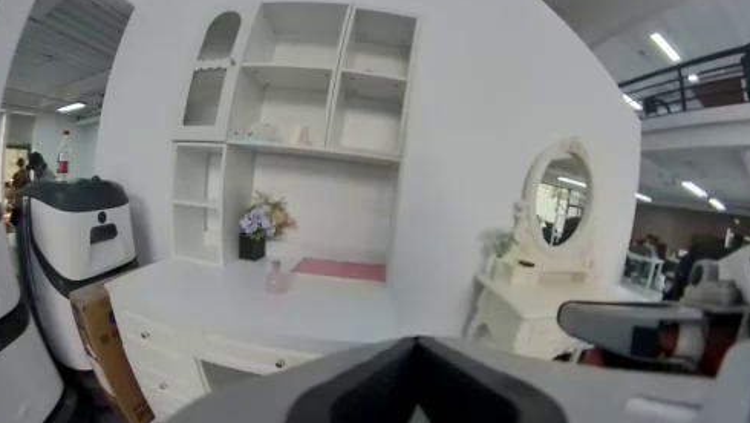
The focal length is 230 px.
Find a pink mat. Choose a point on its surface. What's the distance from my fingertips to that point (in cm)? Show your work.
Where the fingertips would meet: pixel (419, 330), depth ~ 11.0 cm
Pink mat: pixel (340, 272), depth ~ 93.6 cm
Forward = object depth - fingertip depth = 93.6 - 11.0 = 82.6 cm
Right of the fingertips ~ -27.1 cm
Down from the fingertips ~ 14.6 cm
Straight-line distance = sqrt(forward**2 + right**2 + down**2) = sqrt(82.6**2 + (-27.1)**2 + 14.6**2) = 88.1 cm
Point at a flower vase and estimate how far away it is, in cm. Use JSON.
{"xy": [257, 236], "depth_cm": 86.8}
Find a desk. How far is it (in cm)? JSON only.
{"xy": [213, 296], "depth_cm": 58.7}
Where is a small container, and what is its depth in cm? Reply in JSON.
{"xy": [276, 278], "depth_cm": 69.7}
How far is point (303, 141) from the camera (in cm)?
85.4
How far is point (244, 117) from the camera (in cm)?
79.4
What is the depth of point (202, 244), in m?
0.924
